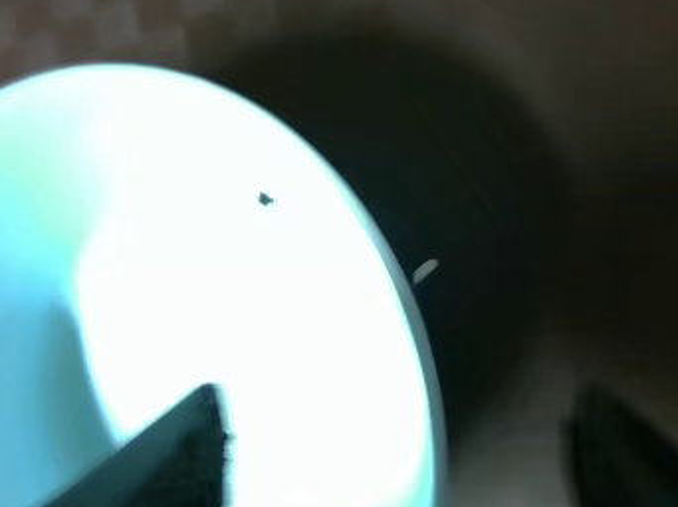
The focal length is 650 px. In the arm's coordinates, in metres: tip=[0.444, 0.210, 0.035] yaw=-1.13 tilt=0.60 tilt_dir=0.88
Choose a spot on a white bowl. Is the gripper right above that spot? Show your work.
White bowl: pixel (76, 274)
Where the gripper would land: (442, 394)
Offset right in the picture: about -0.082 m
Offset up in the picture: about 0.024 m
Picture right, in the arm's axes = (cos(yaw), sin(yaw)) = (cos(-1.13), sin(-1.13)) = (0.427, -0.904)
Picture up, in the arm's axes = (-sin(yaw), cos(yaw)) = (0.904, 0.427)
Move = offset right * picture right + offset up * picture up = -0.082 * (0.427, -0.904) + 0.024 * (0.904, 0.427) = (-0.013, 0.084) m
Target = tip + move = (0.444, 0.210) + (-0.013, 0.084) = (0.431, 0.294) m
Distance to move = sqrt((-0.013)^2 + 0.084^2) = 0.085 m
Lined up (within 0.02 m)? 0.085 >= 0.02, so no
